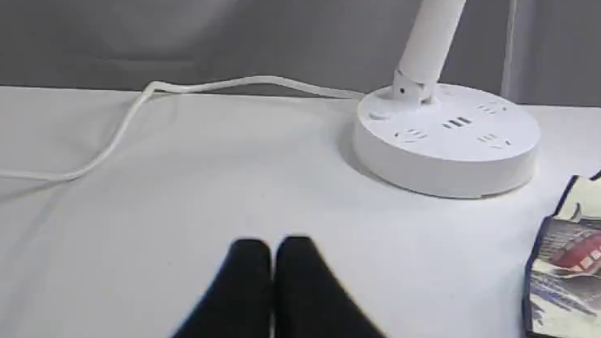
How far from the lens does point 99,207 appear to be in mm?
512

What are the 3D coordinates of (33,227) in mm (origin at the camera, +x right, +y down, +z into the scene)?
(-177, 39, 487)

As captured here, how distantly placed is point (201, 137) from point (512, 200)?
0.818 feet

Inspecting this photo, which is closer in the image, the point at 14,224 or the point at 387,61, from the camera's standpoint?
the point at 14,224

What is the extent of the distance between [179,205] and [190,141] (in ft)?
0.32

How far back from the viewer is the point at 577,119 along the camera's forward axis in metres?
0.68

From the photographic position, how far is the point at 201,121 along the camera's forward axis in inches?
25.17

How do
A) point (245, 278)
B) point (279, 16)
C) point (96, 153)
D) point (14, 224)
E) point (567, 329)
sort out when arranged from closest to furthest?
point (245, 278)
point (567, 329)
point (14, 224)
point (96, 153)
point (279, 16)

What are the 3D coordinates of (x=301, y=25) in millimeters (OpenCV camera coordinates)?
(2, -274, 1394)

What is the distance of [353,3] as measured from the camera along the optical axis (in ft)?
4.50

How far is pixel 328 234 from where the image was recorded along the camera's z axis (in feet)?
1.64

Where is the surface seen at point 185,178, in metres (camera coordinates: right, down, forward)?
(-0.087, 0.007, 0.552)

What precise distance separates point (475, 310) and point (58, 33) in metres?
1.19

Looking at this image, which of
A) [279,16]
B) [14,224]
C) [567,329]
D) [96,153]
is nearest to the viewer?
[567,329]

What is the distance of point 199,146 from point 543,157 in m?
0.28

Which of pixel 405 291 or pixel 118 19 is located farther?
pixel 118 19

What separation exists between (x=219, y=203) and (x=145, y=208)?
0.172 feet

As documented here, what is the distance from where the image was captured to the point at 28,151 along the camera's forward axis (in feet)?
1.89

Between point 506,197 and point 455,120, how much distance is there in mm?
75

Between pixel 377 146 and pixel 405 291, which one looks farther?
pixel 377 146

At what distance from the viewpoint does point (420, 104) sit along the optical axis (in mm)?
609

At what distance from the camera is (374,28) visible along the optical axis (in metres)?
1.39

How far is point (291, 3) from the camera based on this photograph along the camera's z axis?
4.518 feet
